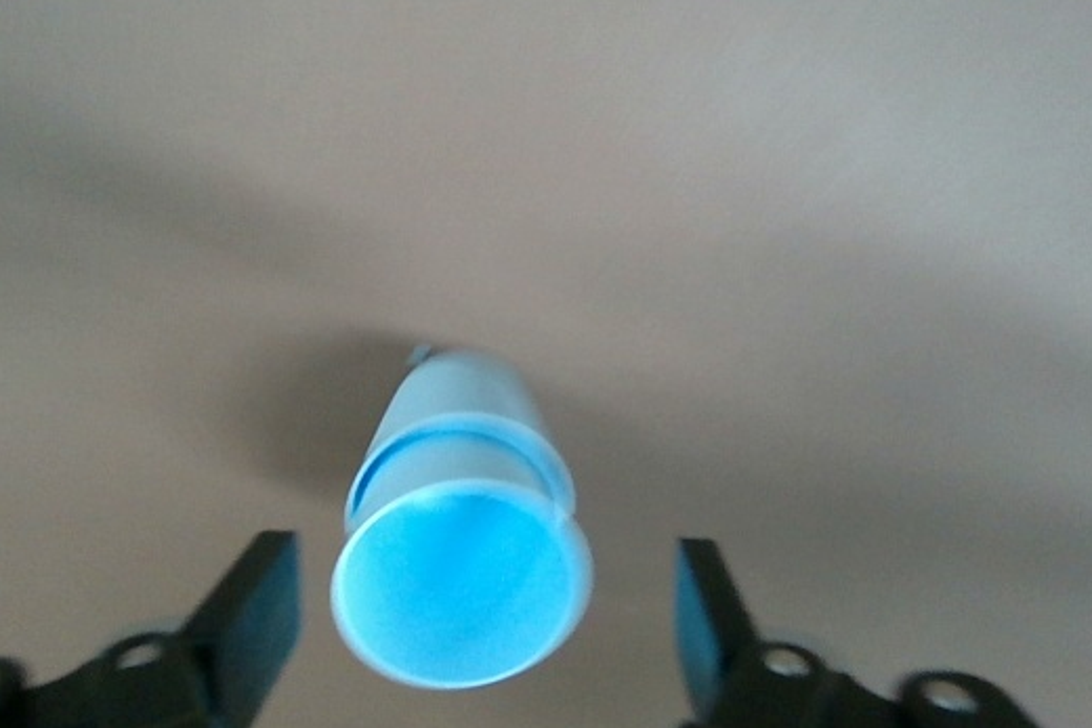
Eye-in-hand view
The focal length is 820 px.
**Question:** How wide does the hand have to open to take the cup? Roughly is fine. Answer in a sentence.
**Answer:** My estimate is 7cm.

**Question:** From the camera, how far is the cup? Roughly is fine. Tell me briefly.
**Answer:** 24cm from the camera.

